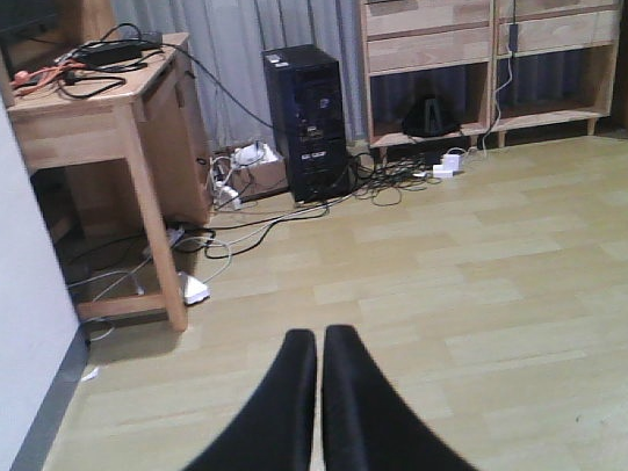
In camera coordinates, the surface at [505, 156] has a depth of two hundred seventy-six centimetres.
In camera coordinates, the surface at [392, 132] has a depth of two hundred eighty-eight centimetres.
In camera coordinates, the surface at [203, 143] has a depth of two hundred sixty centimetres.
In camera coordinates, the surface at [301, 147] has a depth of two hundred forty-one centimetres.
